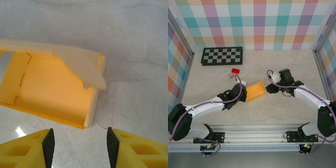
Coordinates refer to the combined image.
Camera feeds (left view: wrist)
- does the spot at [84, 23] exceed 60 centimetres in distance from the camera
- Nope
- Which is farther from the spot the photo was taken from, the spot at [88, 157] or the box located at [52, 90]?
- The box located at [52, 90]
- Can you tell how far the spot at [75, 86] is from the camera? Report lengths in centimetres. Round it.
- Around 23 centimetres
- Any idea how far the box located at [52, 90] is from the spot at [75, 86]? Report lengths in centimetres. Round it.
- Around 4 centimetres
- What is the depth value of the spot at [24, 154]? Report lengths in centimetres. Round it.
- Around 7 centimetres
